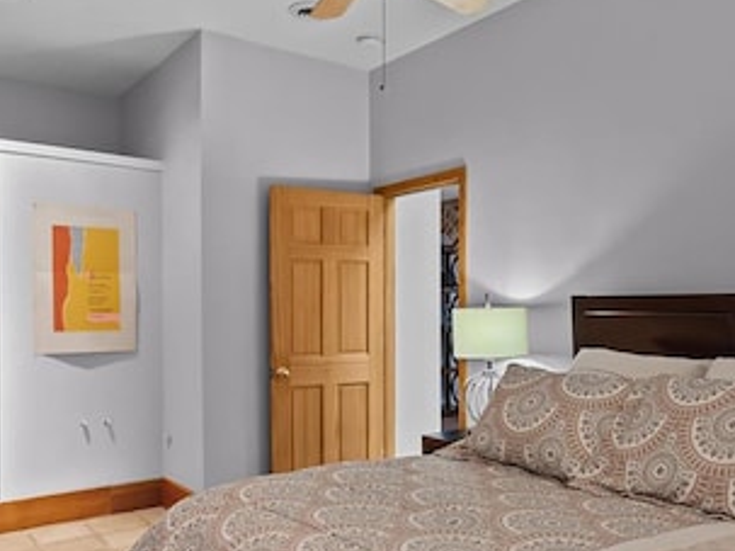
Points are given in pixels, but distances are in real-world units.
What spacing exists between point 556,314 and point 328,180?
6.00 feet

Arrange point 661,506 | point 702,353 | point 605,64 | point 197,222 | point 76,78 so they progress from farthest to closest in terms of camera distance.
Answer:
point 76,78 > point 197,222 > point 605,64 > point 702,353 > point 661,506

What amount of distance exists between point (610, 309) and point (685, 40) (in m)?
1.13

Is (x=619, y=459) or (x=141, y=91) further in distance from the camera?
(x=141, y=91)

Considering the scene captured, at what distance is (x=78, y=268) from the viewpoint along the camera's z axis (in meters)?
4.67

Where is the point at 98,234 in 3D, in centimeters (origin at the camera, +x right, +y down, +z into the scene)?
(-161, -24, 475)

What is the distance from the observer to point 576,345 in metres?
3.50

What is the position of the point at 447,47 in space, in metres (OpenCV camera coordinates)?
(0.45, -1.27, 4.45)

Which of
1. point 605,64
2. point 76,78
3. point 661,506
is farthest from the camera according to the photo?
point 76,78

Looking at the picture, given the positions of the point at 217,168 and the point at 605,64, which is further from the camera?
the point at 217,168

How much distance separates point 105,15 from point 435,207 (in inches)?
98.2

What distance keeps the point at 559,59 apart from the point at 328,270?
178 centimetres

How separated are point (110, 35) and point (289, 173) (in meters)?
1.26

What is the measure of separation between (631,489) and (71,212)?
367 cm

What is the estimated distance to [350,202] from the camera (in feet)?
15.7

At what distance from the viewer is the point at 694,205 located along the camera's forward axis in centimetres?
312

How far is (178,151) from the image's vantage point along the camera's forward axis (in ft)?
15.8

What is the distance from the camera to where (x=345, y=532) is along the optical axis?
5.82 feet

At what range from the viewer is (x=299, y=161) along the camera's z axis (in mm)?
4812

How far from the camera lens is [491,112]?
4124 mm

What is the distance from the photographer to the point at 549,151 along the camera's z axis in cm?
377

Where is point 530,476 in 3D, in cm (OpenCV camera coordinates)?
(51, 64, 241)

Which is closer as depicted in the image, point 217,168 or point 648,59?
point 648,59
